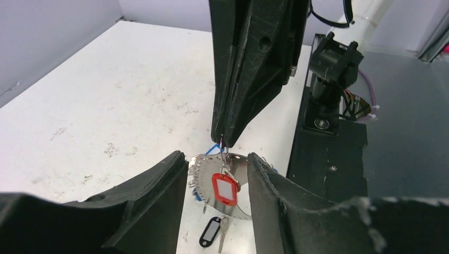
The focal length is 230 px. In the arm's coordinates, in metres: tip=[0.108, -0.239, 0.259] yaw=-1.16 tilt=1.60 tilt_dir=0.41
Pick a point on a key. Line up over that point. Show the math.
Key: pixel (223, 235)
Going straight down, the gripper lands at: (224, 252)
Offset right in the picture: about -0.001 m
Offset up in the picture: about 0.023 m
Picture right, in the arm's axes = (cos(yaw), sin(yaw)) = (cos(-1.16), sin(-1.16)) = (0.399, -0.917)
Picture up, in the arm's axes = (-sin(yaw), cos(yaw)) = (0.917, 0.399)
Move = offset right * picture right + offset up * picture up = -0.001 * (0.399, -0.917) + 0.023 * (0.917, 0.399) = (0.021, 0.010) m
Target = tip + move = (0.108, -0.239) + (0.021, 0.010) = (0.129, -0.229) m
Distance to move = sqrt(0.021^2 + 0.010^2) = 0.023 m
Lined up to begin with (within 0.02 m)? 0.023 >= 0.02, so no
